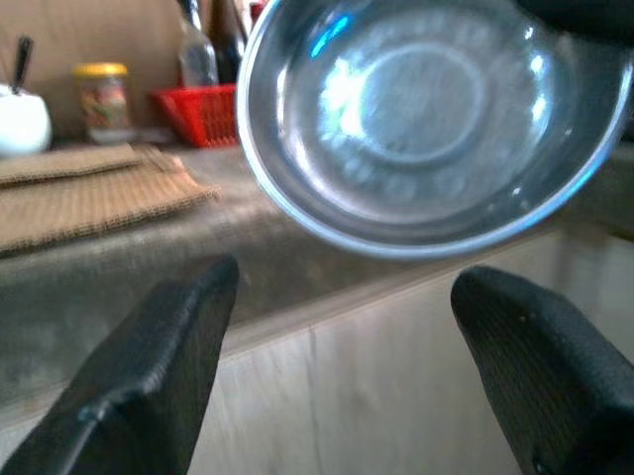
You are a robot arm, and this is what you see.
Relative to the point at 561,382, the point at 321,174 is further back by 13.1 centimeters.
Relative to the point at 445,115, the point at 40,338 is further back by 4.5 centimeters.
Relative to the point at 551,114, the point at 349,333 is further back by 18.2 centimeters.
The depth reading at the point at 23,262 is 23.2 centimeters.
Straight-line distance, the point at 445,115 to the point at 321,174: 6.4 centimeters.
